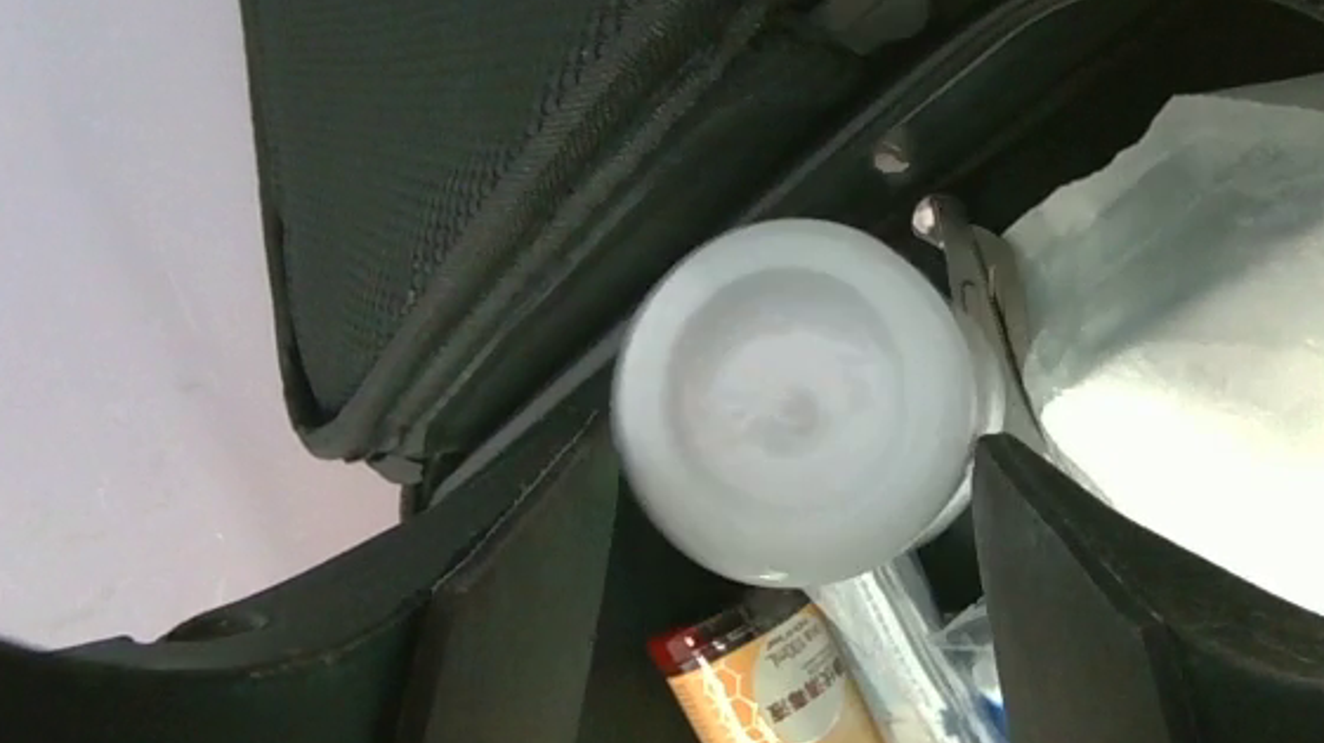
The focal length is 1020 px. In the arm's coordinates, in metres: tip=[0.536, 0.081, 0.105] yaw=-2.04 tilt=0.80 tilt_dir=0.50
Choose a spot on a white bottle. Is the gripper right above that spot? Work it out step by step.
White bottle: at (803, 413)
Spot straight below the gripper: (792, 439)
Gap right in the image ~ 0.010 m
Gap up in the image ~ 0.012 m
Image right, in the arm's axes = (cos(yaw), sin(yaw)) = (cos(-2.04), sin(-2.04)) = (-0.452, -0.892)
Image up, in the arm's axes = (-sin(yaw), cos(yaw)) = (0.892, -0.452)
Move = gap right * image right + gap up * image up = 0.010 * (-0.452, -0.892) + 0.012 * (0.892, -0.452) = (0.006, -0.014) m
Target = tip + move = (0.536, 0.081) + (0.006, -0.014) = (0.542, 0.067) m
Distance to move = sqrt(0.006**2 + (-0.014)**2) = 0.015 m
Lined up (within 0.02 m)? 0.015 < 0.02, so yes
